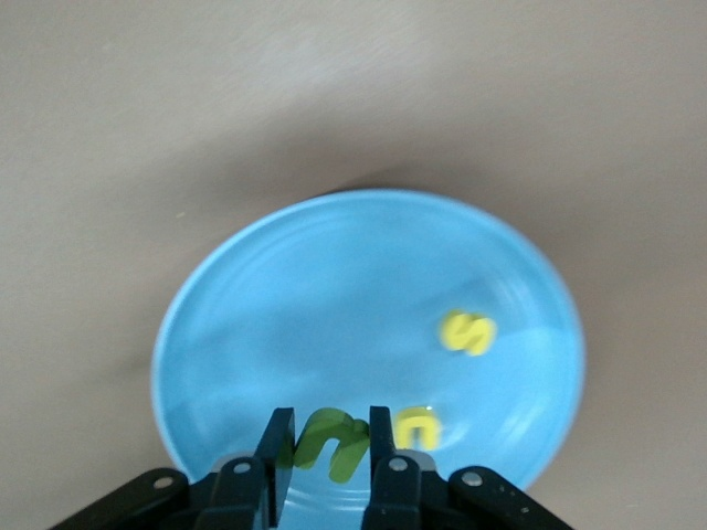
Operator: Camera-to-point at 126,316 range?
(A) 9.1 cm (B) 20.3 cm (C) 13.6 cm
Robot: (B)
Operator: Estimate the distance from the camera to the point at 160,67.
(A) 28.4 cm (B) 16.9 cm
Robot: (B)
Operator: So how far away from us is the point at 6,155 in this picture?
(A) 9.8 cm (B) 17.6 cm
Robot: (B)
